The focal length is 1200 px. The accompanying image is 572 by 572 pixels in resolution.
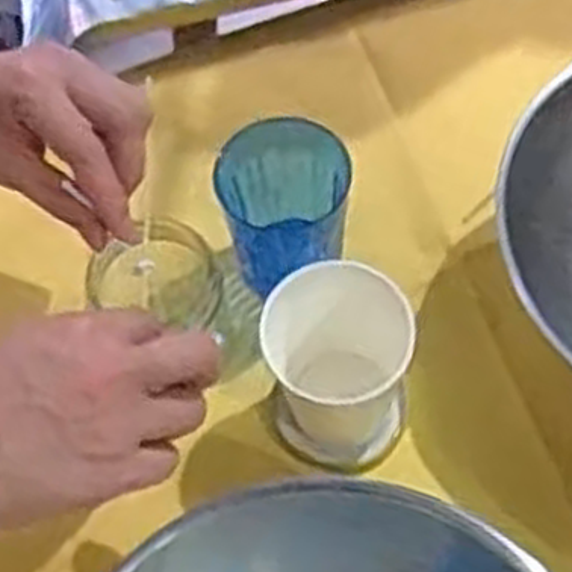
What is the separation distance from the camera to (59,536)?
0.621 meters

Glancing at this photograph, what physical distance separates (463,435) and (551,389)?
0.053 m

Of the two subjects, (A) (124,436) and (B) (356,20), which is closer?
(A) (124,436)

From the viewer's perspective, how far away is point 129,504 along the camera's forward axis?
2.070ft

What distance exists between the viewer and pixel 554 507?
0.612 m

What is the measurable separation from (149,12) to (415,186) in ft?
0.654

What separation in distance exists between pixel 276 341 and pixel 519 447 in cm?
14.3

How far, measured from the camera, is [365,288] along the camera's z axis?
1.992ft

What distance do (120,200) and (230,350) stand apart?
0.127 metres

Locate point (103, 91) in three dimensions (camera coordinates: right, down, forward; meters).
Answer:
(-0.088, -0.094, 0.575)

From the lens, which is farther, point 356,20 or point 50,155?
point 356,20

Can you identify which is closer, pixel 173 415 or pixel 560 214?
pixel 173 415

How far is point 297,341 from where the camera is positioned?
609mm

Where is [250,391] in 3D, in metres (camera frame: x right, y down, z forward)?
(-0.019, 0.057, 0.663)

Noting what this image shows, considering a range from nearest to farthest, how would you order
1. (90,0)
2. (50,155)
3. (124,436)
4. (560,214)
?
(124,436), (50,155), (560,214), (90,0)

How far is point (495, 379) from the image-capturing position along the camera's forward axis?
25.53 inches

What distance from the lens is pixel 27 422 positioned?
0.492 meters

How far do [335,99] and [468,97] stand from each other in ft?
0.271

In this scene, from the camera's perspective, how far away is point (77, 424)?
48.0cm

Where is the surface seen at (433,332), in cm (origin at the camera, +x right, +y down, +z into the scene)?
(8.1, 2.5, 66.3)

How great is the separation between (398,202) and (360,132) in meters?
0.051

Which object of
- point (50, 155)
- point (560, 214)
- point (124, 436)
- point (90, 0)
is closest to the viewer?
point (124, 436)

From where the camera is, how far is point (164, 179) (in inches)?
28.49
